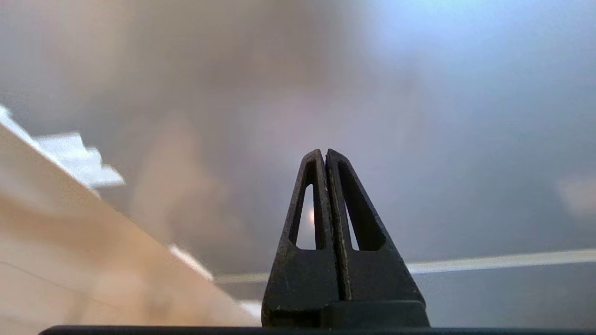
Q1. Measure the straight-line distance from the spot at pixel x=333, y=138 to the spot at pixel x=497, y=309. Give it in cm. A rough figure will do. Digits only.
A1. 39

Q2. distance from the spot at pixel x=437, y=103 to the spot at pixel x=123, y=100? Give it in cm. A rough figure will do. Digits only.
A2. 29

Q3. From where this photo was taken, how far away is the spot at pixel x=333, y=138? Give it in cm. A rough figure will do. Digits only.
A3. 30

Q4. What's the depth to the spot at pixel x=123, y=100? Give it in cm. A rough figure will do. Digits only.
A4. 28

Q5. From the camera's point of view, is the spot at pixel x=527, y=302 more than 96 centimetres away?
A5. No.

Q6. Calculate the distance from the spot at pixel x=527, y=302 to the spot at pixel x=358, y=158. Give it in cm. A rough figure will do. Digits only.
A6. 35

